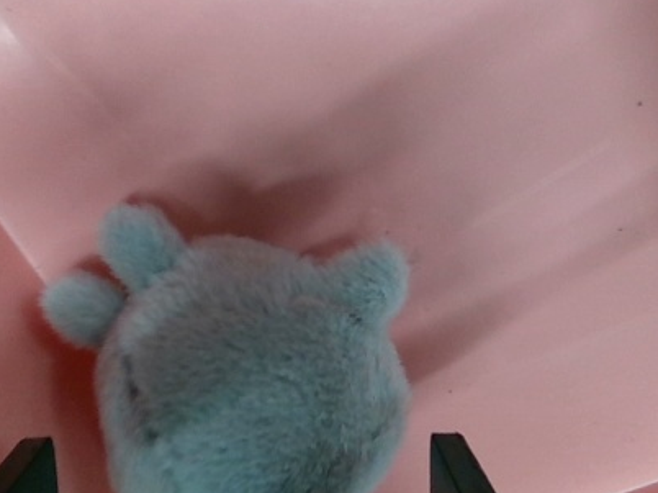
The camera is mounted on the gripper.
Prompt: For the teal plush toy, the stationary target, which direction must the pink bin at <501, 48> be moved horizontally in the image?
Response: Left.

Prompt: Down or up — which way should the gripper shift in the frame to retreat from the teal plush toy?
Response: Down.

